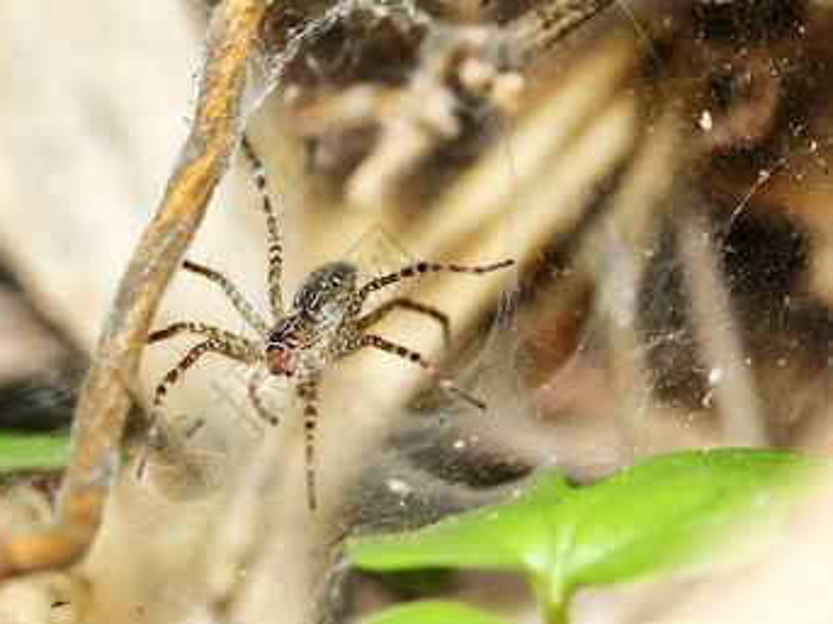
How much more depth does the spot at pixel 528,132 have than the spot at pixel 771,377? 0.024 metres
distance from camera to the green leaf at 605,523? 0.119 metres
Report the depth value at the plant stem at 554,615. 0.118 metres
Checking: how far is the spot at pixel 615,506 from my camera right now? 0.120 metres
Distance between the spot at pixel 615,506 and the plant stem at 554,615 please 0.010 metres
